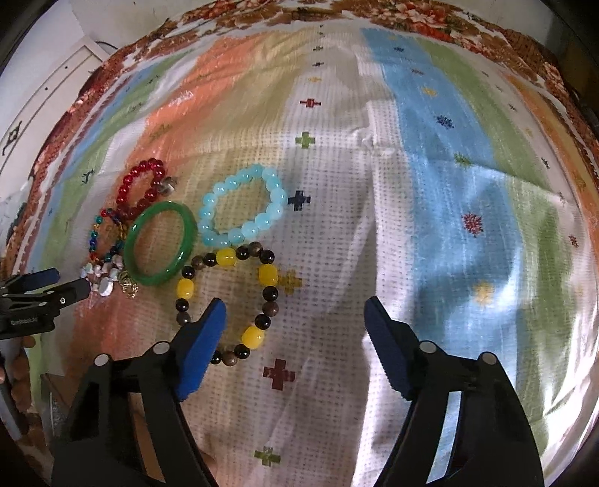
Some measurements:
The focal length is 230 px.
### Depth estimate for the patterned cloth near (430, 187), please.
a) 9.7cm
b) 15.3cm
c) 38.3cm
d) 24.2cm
b) 15.3cm

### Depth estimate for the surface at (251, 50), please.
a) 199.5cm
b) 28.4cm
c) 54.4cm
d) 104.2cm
b) 28.4cm

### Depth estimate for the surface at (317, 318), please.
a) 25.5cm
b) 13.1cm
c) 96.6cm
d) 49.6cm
b) 13.1cm

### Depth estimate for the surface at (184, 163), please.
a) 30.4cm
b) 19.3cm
b) 19.3cm

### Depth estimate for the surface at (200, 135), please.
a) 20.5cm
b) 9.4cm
a) 20.5cm

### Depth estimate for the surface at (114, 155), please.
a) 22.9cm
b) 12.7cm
a) 22.9cm

